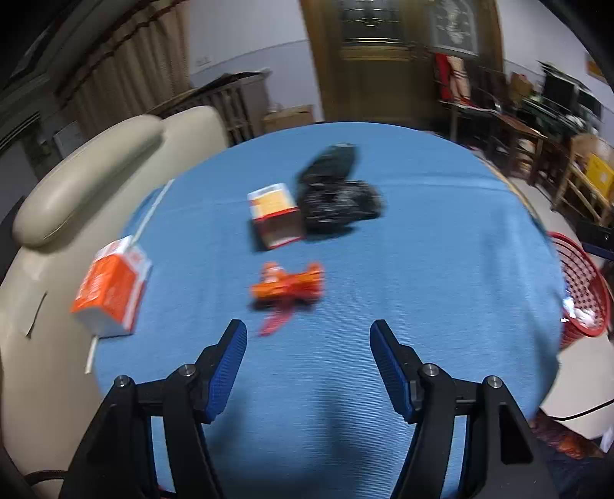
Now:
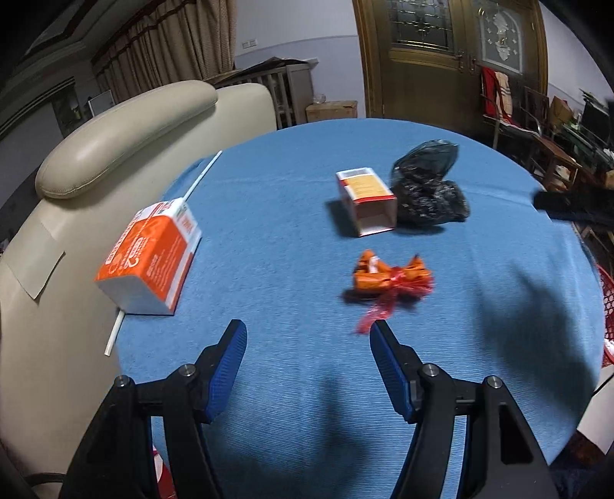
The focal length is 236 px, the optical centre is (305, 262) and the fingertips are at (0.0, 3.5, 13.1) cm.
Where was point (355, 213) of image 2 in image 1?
[261, 229]
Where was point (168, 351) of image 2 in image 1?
[129, 364]
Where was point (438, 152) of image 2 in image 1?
[337, 156]
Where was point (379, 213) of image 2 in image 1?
[287, 225]
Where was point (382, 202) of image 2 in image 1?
[285, 216]
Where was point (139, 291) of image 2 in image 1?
[102, 318]
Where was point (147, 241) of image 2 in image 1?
[104, 276]
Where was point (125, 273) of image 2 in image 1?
[90, 304]
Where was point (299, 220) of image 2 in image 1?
[226, 240]
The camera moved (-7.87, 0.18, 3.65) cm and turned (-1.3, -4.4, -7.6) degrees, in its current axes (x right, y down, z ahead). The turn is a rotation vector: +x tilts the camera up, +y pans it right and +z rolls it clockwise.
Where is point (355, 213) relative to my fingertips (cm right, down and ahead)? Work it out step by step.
Match in image 1: (261, 229)
Lens distortion: small
Corrected for the turn = (261, 229) rotated by (1.3, 4.4, 7.6) degrees = (284, 220)
Parallax in x = 284 - 355 = -71 px
Pixels from centre = 284 - 305 = -21 px
Depth = (focal length * move right - pixels from centre * move ahead) / parallax = (236 * (-7.87) - (-21) * 3.65) / (-71) = (-1857.32 - (-76.65)) / (-71) = -1780.67 / (-71) = 25.1 cm
Right of the camera ~ 5.5 cm
Down from the camera ~ -5.4 cm
From the fingertips = (right, down, depth) - fingertips = (5.5, -5.4, 25.1) - (0.0, 3.5, 13.1) = (5.5, -8.9, 12.0) cm
Between the fingers? no
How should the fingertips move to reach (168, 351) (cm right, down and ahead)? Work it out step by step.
Match in image 1: (129, 364)
Lens distortion: too large to triangulate
Depth by eye ~ 19.6 cm
Right of the camera ~ -13.8 cm
Down from the camera ~ 8.9 cm
From the fingertips = (right, down, depth) - fingertips = (-13.8, 8.9, 19.6) - (0.0, 3.5, 13.1) = (-13.8, 5.4, 6.5) cm
Between the fingers? no
